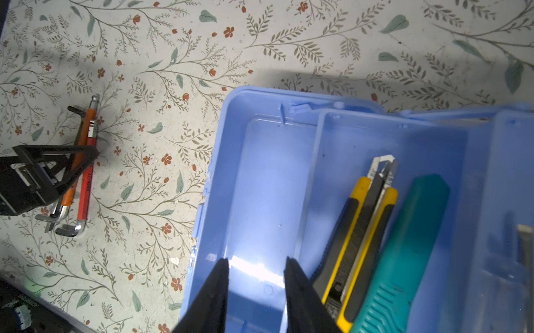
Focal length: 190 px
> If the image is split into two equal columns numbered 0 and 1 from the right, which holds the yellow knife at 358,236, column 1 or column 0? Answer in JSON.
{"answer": "column 0"}
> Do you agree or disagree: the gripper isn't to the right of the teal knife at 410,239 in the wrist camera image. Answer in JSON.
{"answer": "agree"}
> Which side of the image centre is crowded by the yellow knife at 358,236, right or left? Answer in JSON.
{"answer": "right"}
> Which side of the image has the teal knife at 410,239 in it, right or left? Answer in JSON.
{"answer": "right"}
